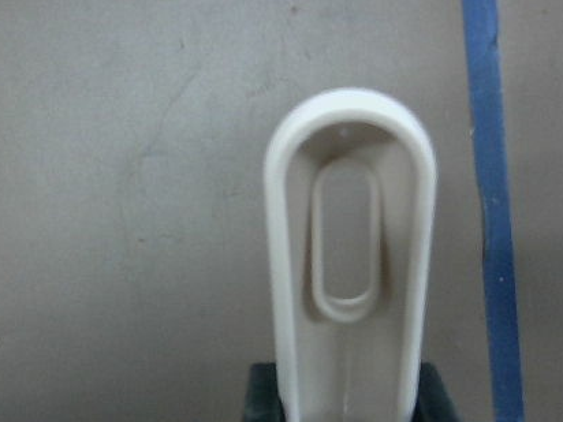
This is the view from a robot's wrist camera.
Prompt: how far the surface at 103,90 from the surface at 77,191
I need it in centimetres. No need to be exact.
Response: 4 centimeters

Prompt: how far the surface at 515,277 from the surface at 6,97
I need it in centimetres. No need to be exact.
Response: 19 centimeters

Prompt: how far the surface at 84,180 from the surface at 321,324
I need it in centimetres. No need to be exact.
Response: 12 centimeters

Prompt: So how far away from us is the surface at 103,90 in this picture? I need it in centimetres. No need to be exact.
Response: 23 centimeters

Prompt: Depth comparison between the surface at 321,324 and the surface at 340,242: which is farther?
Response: the surface at 340,242

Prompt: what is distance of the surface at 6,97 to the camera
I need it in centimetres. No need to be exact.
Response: 24 centimeters

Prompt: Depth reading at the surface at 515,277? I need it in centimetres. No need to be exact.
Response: 21 centimeters

